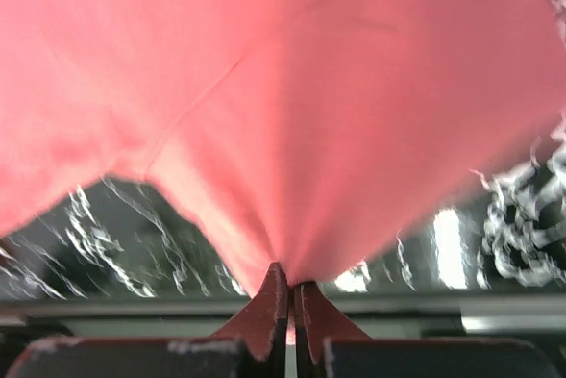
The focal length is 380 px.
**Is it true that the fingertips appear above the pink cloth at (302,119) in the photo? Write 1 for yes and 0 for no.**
0

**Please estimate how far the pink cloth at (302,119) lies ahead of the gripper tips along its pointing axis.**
around 8.3 cm

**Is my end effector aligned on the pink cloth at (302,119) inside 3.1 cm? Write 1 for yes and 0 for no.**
1

